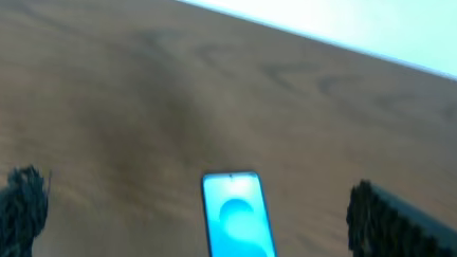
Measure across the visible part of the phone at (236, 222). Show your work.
True span: about 7.3 cm
Edge pixels: (207, 226), (268, 218)
Apparent span = sqrt((268 - 207)^2 + (226 - 218)^2) = 62 px
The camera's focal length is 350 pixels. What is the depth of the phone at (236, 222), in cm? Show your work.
Distance from the camera = focal length * true span / apparent span = 350 * 7.3 / 62 = 41.2 cm
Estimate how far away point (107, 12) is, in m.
0.528
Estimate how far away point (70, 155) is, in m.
0.393
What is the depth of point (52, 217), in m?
0.353
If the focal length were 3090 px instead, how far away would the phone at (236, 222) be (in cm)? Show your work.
Distance from the camera = focal length * true span / apparent span = 3090 * 7.3 / 62 = 363.8 cm
